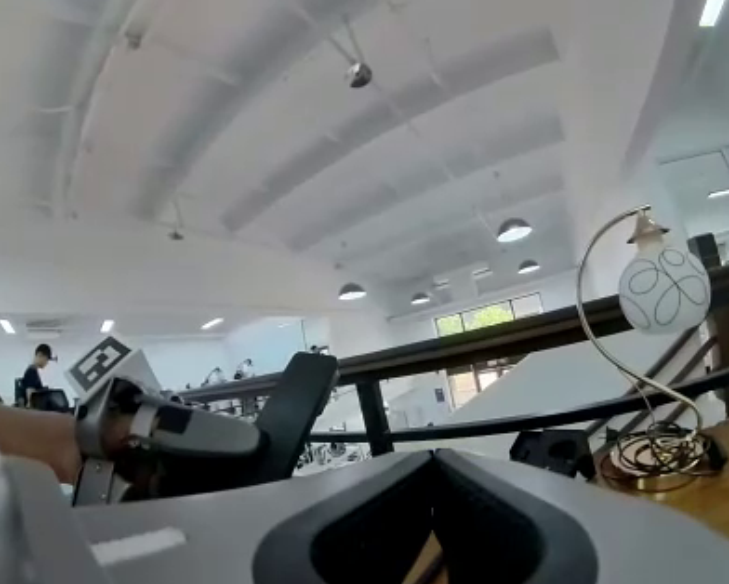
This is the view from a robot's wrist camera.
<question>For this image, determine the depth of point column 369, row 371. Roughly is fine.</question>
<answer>Approx. 0.8m.</answer>
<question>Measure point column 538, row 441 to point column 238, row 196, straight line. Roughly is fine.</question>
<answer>Approx. 5.0m.</answer>
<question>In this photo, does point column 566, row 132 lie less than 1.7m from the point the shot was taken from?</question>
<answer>Nope.</answer>
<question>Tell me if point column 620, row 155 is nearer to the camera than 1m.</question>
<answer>Nope.</answer>
